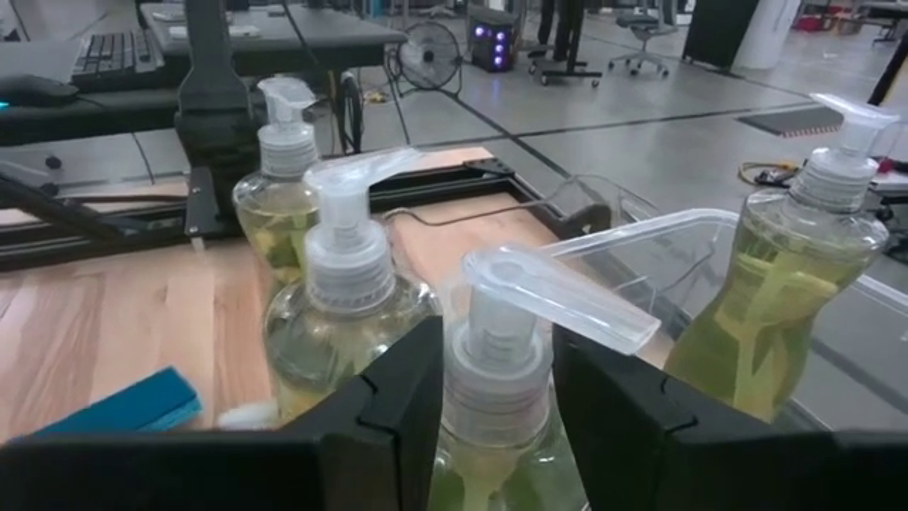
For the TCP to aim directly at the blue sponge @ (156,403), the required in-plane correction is 0.225 metres left and 0.159 metres down.
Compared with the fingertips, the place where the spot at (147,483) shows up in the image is lower.
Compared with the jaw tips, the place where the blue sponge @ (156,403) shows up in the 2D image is lower.
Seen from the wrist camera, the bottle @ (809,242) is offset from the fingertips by 0.158 metres right.
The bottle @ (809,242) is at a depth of 0.215 metres.
